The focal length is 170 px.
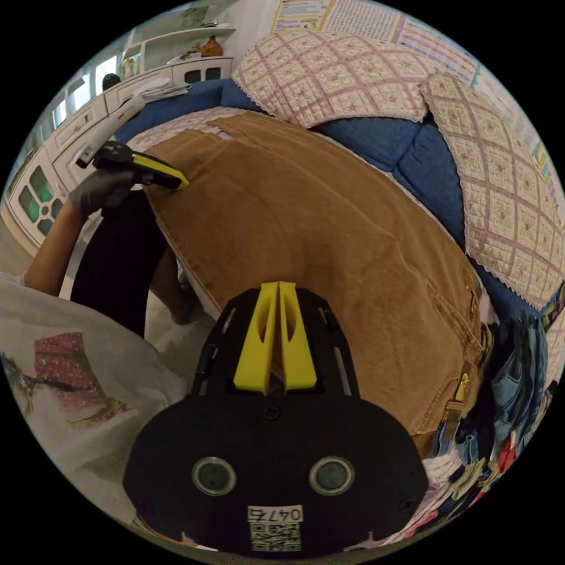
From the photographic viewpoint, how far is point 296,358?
2.70 inches

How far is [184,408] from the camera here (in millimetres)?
43

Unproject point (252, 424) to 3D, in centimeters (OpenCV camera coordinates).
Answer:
(-0.9, 4.4, 4.1)

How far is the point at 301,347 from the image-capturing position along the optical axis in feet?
0.24

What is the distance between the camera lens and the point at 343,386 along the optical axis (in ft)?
0.19

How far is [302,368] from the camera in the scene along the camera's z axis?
0.212 feet

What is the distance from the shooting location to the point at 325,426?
4.0cm

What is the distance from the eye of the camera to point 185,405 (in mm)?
44

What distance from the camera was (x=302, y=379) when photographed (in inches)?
2.39

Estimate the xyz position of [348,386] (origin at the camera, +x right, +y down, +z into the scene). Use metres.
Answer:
(0.028, 0.042, 0.058)

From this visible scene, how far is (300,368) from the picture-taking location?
6.5 centimetres

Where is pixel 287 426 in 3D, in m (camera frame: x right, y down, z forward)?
(0.002, 0.044, 0.041)
